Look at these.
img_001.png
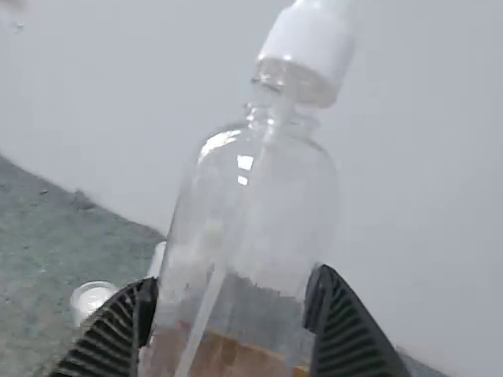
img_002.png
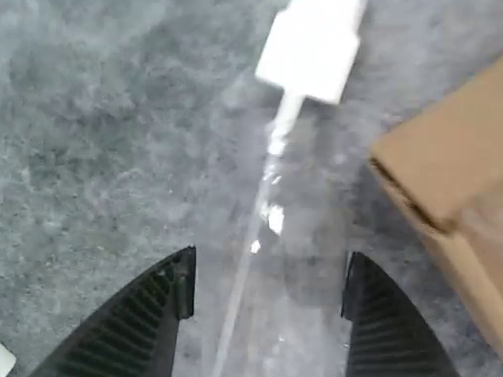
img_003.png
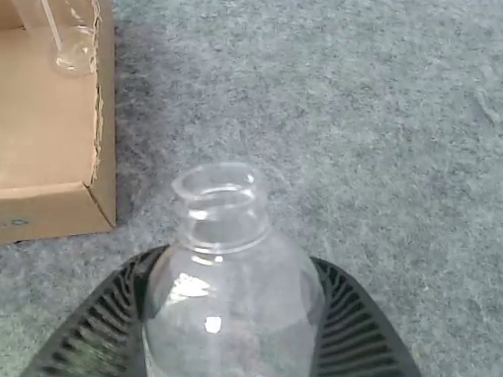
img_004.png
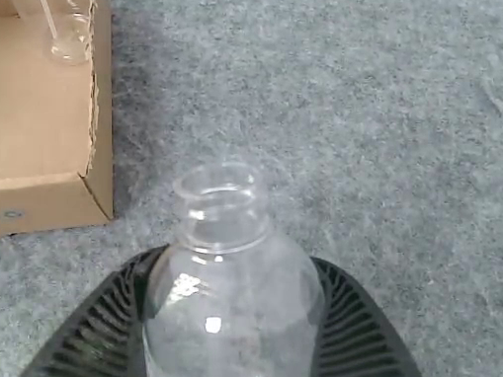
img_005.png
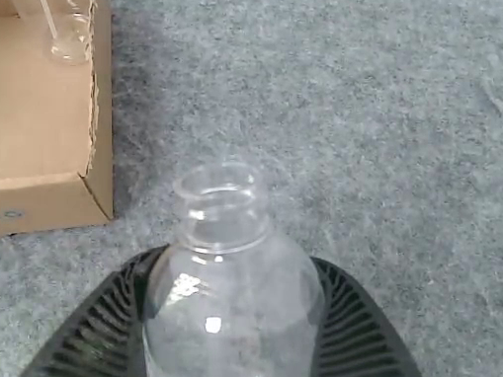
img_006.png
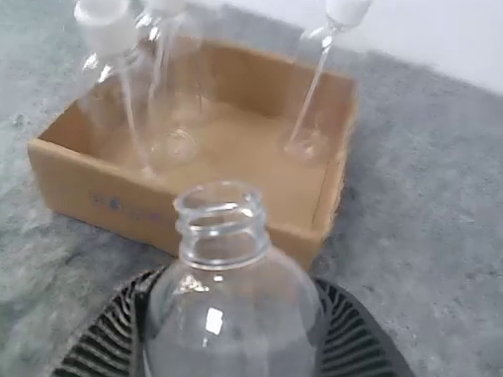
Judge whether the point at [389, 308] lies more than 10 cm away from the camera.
yep
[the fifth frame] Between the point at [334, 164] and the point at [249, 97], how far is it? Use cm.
6.4 cm
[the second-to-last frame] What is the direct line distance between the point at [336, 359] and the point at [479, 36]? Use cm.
26.5 cm
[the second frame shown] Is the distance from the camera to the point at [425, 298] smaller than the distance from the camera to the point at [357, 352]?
nope
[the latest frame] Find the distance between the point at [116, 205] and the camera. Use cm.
24.4 cm
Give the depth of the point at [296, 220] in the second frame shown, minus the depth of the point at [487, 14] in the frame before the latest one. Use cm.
-13.8 cm
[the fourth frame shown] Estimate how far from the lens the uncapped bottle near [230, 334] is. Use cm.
11.6 cm
